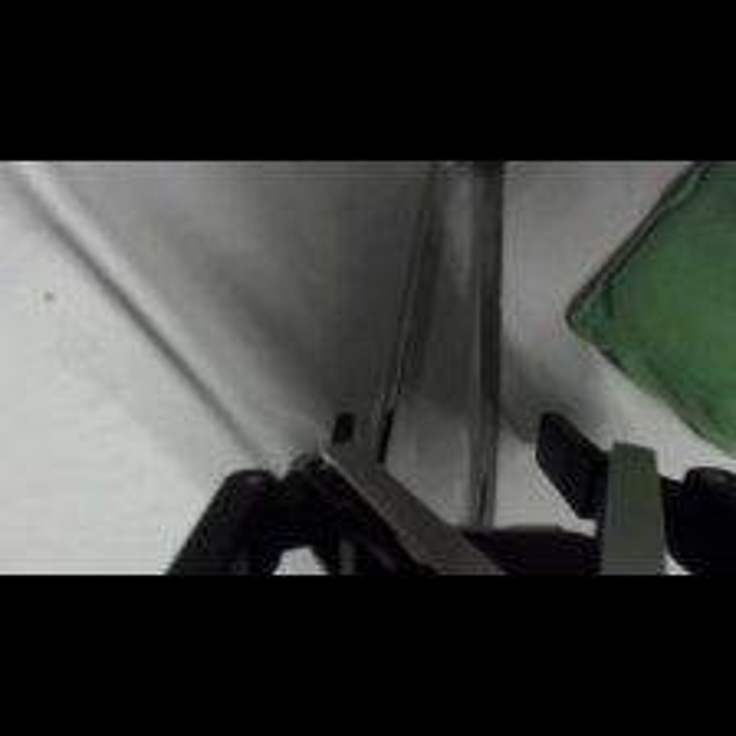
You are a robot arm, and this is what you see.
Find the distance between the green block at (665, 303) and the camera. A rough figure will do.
137 mm.
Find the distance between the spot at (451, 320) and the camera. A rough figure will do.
158 mm.
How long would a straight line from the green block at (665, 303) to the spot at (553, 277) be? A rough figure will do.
37 mm.
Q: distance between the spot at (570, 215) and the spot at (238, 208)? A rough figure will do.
122 mm.
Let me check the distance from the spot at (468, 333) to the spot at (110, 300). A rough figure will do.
142 mm.
